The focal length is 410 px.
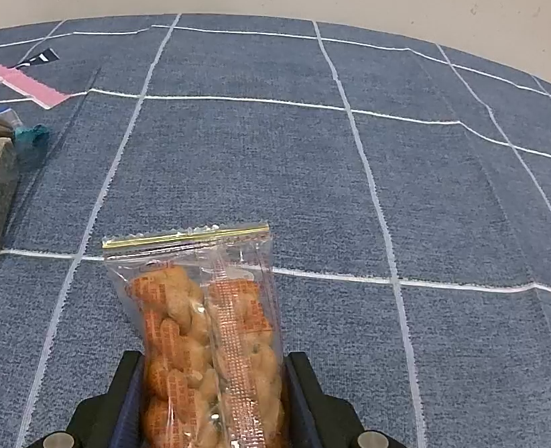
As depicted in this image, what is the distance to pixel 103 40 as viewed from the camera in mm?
301

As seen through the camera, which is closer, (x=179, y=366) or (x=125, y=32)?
(x=179, y=366)

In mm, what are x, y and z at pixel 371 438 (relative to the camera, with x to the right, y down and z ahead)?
(22, 44, 77)

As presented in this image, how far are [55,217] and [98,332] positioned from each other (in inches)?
2.48

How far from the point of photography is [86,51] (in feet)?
0.935

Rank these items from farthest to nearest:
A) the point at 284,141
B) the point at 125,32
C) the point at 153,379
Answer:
the point at 125,32
the point at 284,141
the point at 153,379

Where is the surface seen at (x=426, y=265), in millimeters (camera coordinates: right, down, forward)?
(64, 16, 167)

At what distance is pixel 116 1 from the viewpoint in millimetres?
341

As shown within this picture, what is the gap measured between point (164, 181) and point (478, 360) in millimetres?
153

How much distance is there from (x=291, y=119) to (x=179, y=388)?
0.170 metres

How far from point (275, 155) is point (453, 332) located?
0.118 metres

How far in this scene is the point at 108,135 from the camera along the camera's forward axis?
8.05 inches

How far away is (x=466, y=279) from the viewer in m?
0.164

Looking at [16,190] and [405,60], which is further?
[405,60]

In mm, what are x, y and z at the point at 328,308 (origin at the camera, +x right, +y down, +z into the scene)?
(19, 30, 146)

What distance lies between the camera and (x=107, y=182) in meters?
0.179

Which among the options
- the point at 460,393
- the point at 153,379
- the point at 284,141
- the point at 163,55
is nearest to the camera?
the point at 153,379

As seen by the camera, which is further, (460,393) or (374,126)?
(374,126)

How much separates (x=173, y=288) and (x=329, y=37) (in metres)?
0.294

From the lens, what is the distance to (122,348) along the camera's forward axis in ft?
0.408

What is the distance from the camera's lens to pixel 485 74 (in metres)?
0.343

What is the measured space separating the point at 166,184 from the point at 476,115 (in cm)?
22.9

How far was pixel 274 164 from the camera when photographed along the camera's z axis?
20.0 cm
